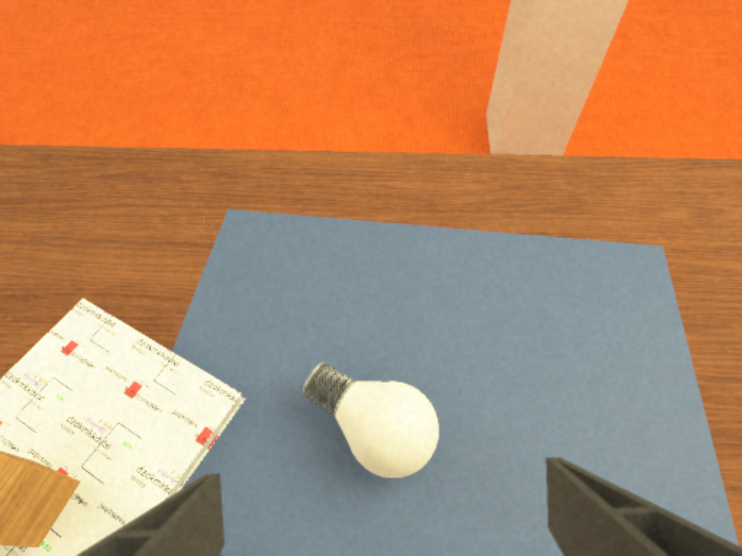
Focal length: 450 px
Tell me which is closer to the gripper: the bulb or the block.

bulb

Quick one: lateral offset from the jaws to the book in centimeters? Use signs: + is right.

-17.2

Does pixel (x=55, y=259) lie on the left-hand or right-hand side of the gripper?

left

